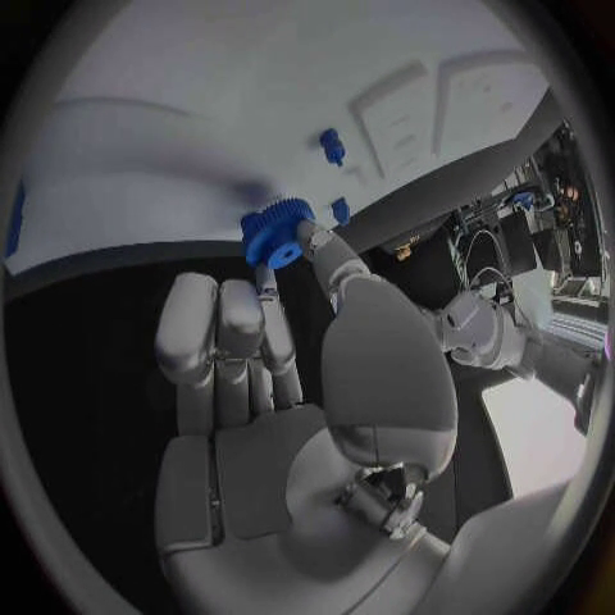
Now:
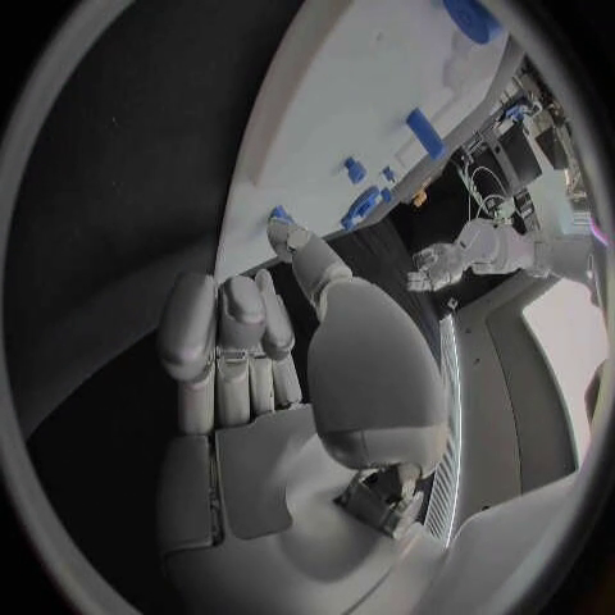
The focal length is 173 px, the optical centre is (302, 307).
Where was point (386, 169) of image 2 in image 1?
[331, 132]
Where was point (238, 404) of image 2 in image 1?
moved
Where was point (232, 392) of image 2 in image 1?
moved
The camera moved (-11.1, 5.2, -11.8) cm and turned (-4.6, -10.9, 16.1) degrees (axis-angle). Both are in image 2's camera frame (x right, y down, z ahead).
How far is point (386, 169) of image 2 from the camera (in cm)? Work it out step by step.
Same point in image 1: (331, 132)
Lens distortion: too large to triangulate
Estimated depth ≈ 19.9 cm
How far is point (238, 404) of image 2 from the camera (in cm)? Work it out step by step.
Same point in image 1: it moved, so can't triangulate
Estimated depth ≈ 8.7 cm
